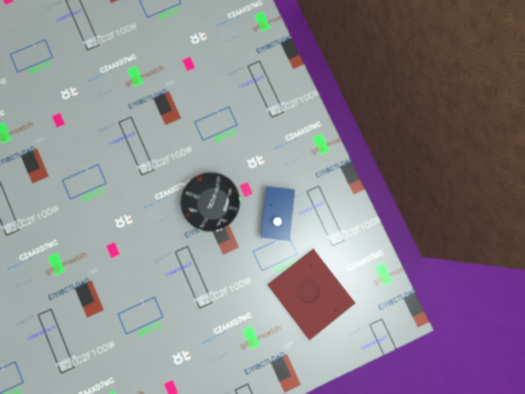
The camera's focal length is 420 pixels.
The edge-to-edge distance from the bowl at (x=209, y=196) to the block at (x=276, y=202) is 51 millimetres.
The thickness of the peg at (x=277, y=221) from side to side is 14 millimetres.
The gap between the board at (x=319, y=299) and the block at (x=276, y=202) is 46 millimetres.
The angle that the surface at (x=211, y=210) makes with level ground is 0°.
